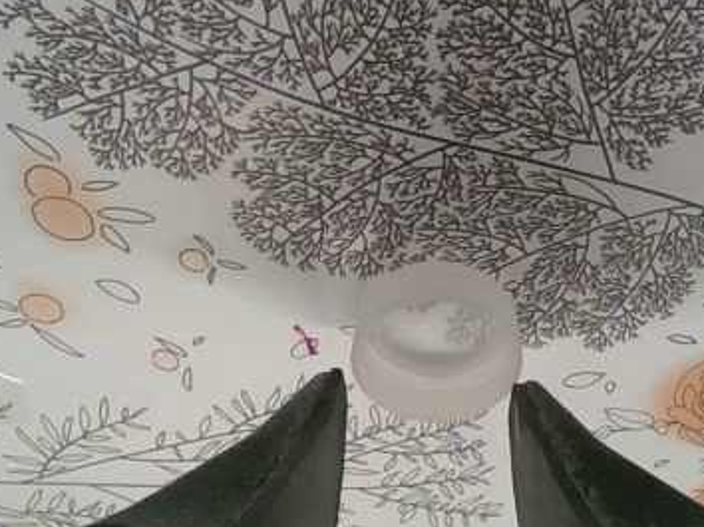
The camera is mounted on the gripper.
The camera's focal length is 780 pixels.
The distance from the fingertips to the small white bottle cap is 0.8 centimeters.
